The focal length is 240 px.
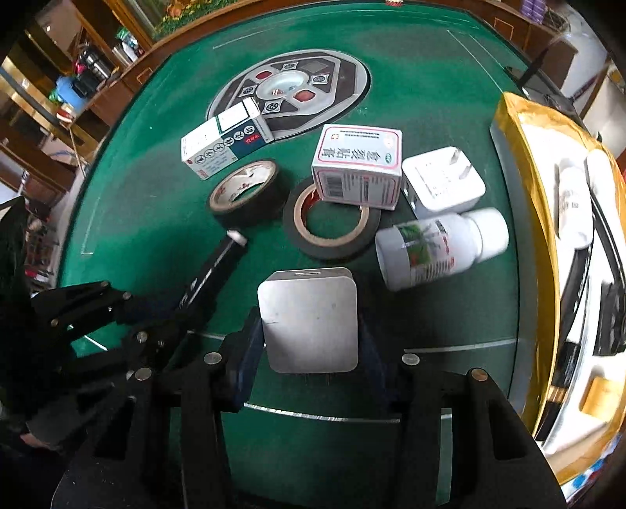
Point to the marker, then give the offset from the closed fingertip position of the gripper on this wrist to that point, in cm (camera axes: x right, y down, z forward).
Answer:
(219, 266), offset (-6.0, -3.0, 1.9)

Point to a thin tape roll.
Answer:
[333,235]

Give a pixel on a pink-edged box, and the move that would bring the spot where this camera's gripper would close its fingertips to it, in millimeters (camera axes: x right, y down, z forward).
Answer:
[358, 168], offset (22, -78, -21)

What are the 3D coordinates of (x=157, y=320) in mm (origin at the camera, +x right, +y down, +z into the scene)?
(-91, 38, 119)

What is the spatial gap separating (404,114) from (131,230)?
296 mm

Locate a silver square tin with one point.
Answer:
[309, 313]

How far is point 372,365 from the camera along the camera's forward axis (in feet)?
0.272

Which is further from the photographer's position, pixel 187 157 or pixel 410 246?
pixel 187 157

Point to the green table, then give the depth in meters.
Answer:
[157, 204], 0.209 meters

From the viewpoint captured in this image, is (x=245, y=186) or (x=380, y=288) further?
(x=245, y=186)

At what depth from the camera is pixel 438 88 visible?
177mm

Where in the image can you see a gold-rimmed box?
[524, 157]

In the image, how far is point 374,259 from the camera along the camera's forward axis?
0.145 metres

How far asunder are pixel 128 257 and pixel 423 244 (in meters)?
0.262

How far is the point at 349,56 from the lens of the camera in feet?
0.714

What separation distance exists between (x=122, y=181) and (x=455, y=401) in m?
0.395

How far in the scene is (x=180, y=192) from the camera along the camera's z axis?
0.669 feet

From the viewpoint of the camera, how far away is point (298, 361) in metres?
0.106

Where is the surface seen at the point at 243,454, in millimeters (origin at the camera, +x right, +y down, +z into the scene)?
(-48, 142, 124)

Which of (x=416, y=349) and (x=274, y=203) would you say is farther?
(x=274, y=203)

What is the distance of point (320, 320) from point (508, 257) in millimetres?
134

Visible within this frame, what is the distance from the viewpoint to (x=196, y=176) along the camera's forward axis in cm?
20.4

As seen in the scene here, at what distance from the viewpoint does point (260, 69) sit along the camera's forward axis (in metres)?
0.247
